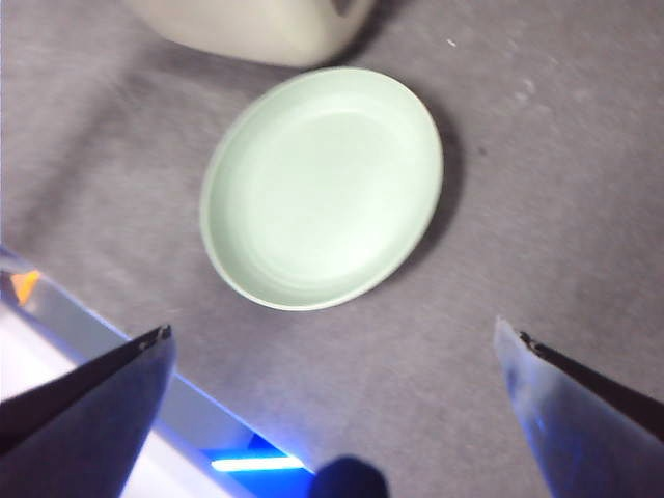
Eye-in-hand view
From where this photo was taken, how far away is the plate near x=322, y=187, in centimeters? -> 38.0 centimeters
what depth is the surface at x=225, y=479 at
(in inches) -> 13.5 inches
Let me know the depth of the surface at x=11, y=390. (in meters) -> 0.449 meters
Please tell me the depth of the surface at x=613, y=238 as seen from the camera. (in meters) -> 0.288 meters
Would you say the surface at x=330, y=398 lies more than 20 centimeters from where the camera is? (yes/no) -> Yes
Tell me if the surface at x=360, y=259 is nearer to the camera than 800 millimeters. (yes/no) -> Yes
